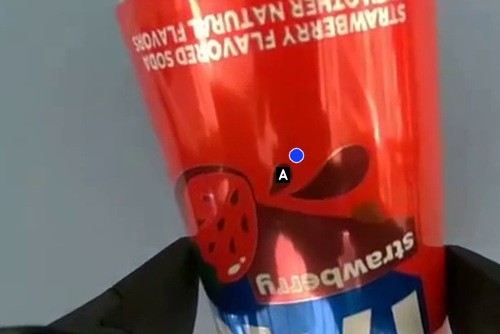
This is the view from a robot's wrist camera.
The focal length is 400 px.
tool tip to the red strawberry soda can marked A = 4.5 centimeters.
